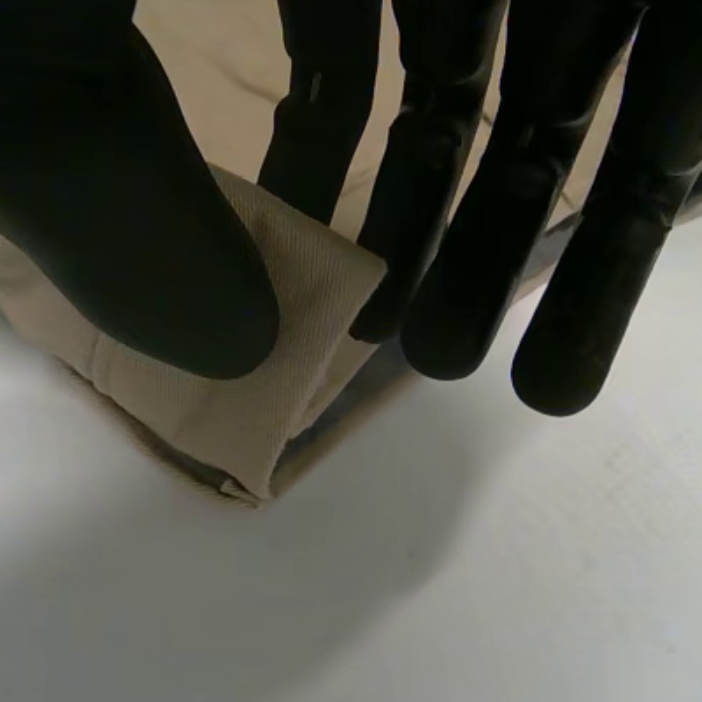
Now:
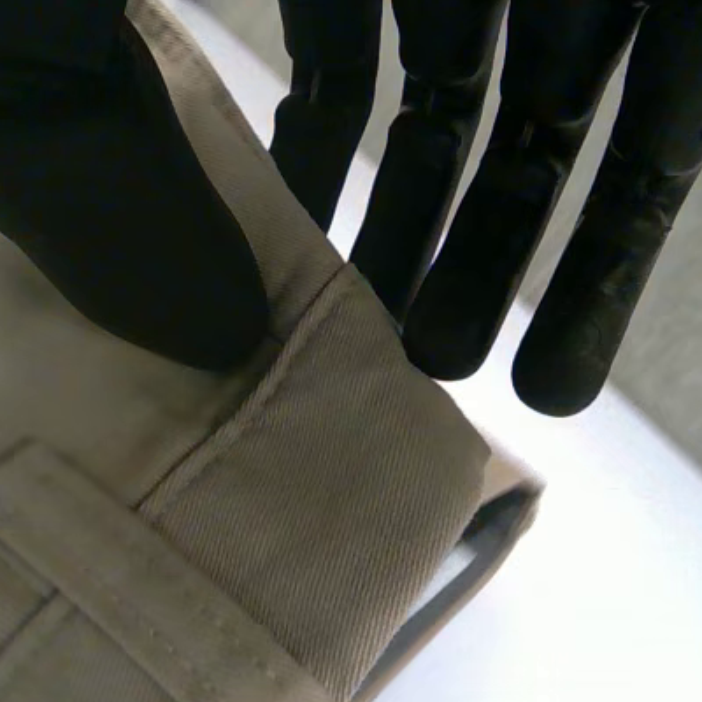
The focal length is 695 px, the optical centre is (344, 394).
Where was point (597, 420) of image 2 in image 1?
out of view
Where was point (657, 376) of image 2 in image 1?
out of view
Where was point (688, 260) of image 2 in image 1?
out of view
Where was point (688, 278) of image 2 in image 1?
out of view
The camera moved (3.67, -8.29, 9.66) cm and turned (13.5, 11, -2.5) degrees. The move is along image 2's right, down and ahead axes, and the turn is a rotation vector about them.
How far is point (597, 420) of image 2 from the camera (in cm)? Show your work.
Same point in image 1: out of view, so can't triangulate
Depth by eye ≈ 51.6 cm
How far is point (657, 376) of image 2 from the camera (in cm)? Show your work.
Same point in image 1: out of view, so can't triangulate
Depth by eye ≈ 59.1 cm
